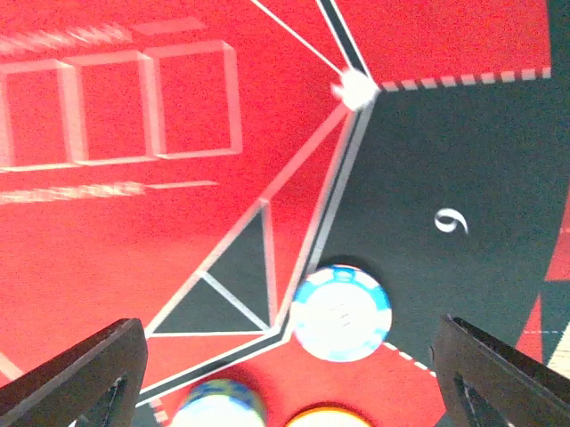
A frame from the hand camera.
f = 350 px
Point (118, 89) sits 15.1 centimetres from the camera.
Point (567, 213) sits 13.8 centimetres from the camera.
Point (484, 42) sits 13.6 centimetres from the camera.
